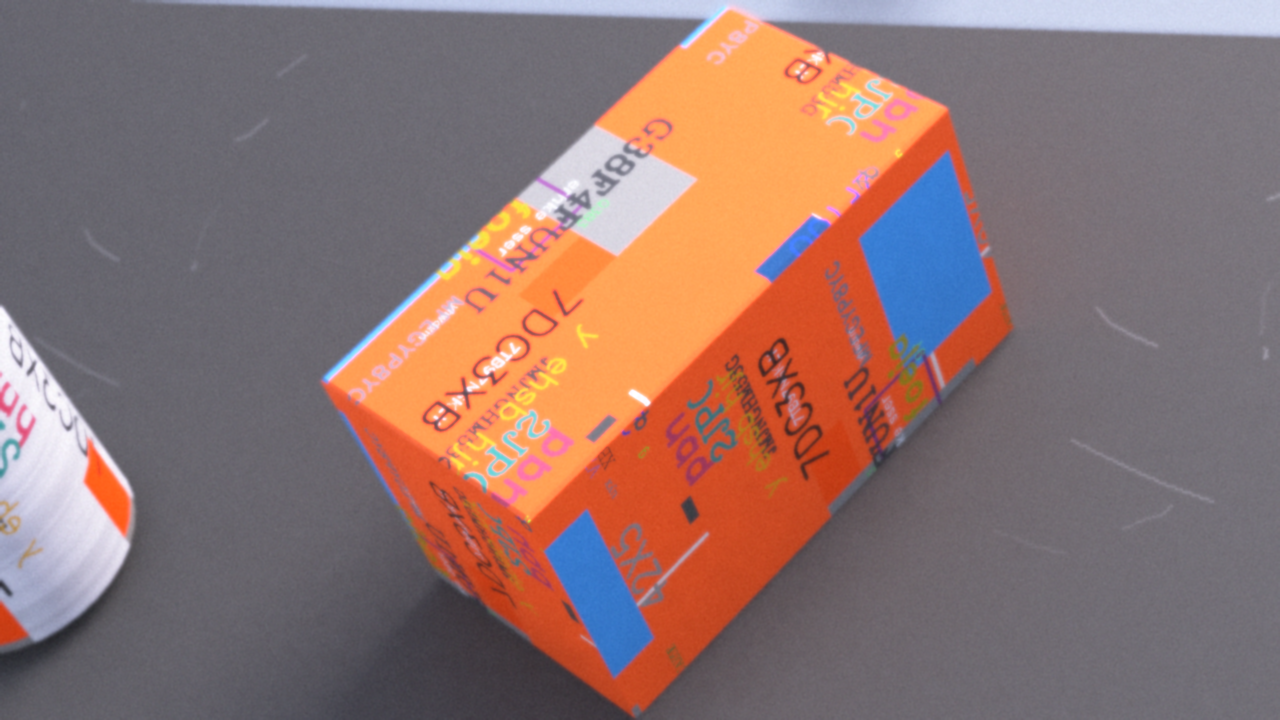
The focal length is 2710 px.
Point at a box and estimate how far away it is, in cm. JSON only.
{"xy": [679, 351], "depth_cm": 53.5}
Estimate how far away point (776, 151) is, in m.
0.56
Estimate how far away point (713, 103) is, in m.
0.58
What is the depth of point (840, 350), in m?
0.57
